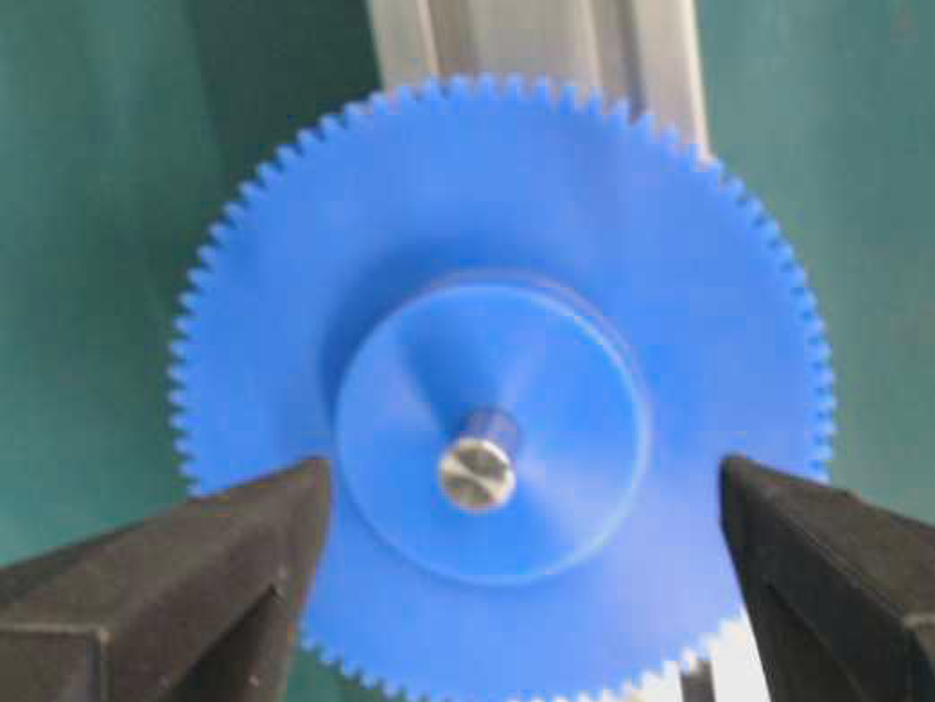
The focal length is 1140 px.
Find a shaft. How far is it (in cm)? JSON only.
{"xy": [480, 471], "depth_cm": 18.8}
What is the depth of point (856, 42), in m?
0.237
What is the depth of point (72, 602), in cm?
10.5
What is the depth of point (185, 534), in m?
0.127
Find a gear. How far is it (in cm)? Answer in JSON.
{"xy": [593, 236], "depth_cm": 20.2}
